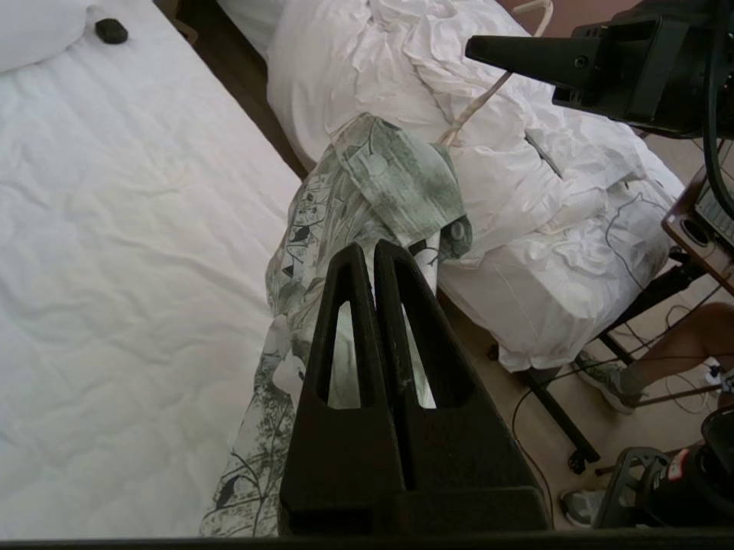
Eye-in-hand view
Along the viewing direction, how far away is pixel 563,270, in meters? 1.260
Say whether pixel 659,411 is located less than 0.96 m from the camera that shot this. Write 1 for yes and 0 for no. 0
